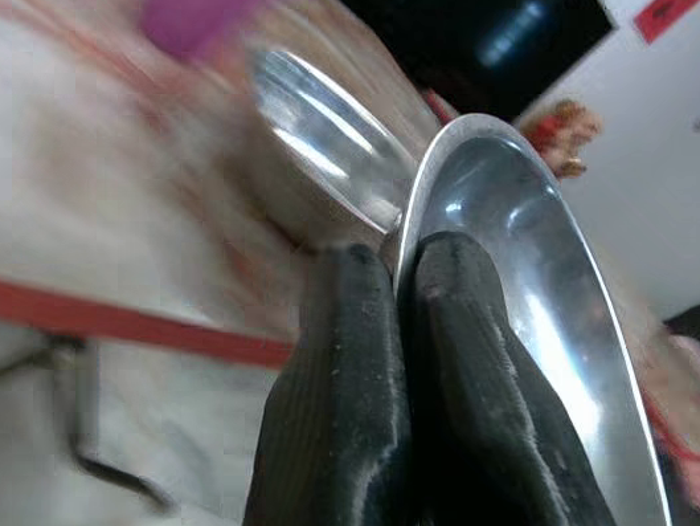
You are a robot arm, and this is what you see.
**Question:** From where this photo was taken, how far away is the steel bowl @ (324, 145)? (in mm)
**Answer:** around 327 millimetres

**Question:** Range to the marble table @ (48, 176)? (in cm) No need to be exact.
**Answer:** around 18 centimetres

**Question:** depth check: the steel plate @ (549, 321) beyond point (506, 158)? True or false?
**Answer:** true

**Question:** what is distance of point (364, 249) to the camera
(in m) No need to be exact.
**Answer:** around 0.09 metres

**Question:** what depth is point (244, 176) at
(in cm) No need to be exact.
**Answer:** around 28 centimetres

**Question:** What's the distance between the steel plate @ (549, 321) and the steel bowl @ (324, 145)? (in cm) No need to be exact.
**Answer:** around 18 centimetres

